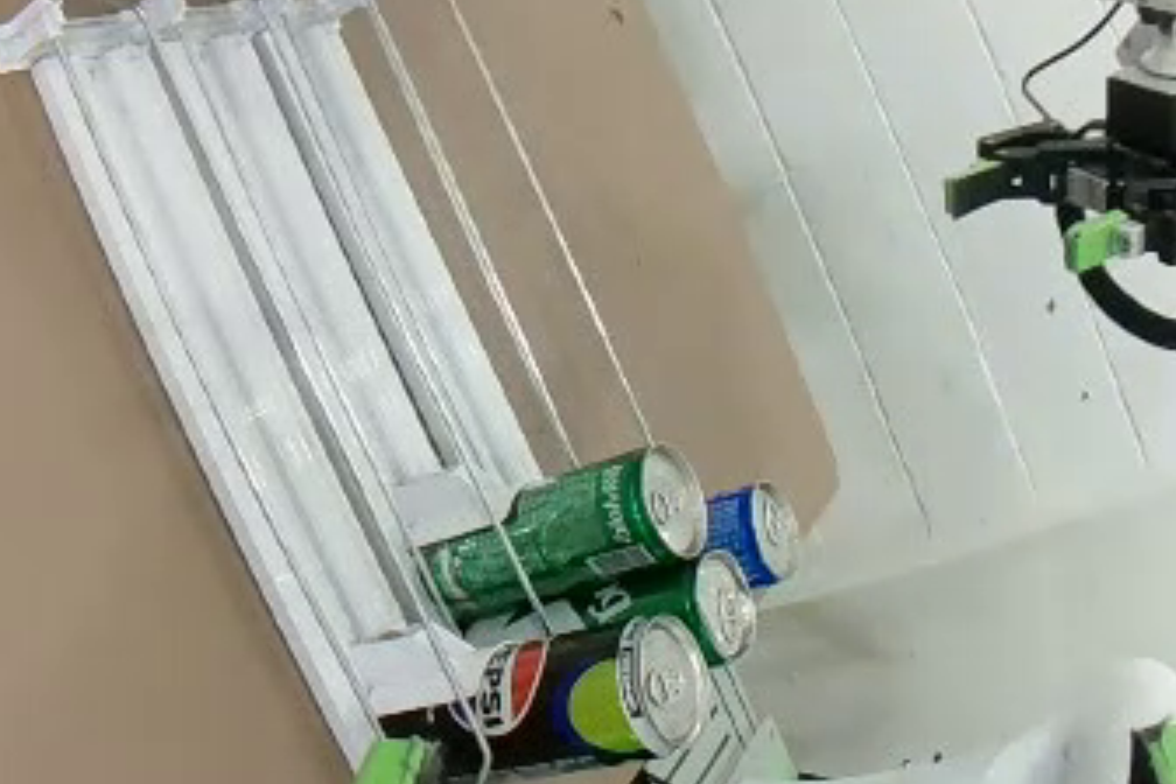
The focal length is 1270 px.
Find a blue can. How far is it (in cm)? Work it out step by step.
Position in the image: (754, 523)
Endpoints: (739, 491), (768, 585)
Span in pixels = √((768 − 739)² + (585 − 491)²) = 98 px
Physical span ≈ 4.7 cm
Depth = focal length × physical span / span in pixels = 1270 × 4.7 / 98 = 60.9 cm
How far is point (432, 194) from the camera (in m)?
0.709
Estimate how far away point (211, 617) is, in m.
0.483
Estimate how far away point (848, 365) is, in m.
2.044
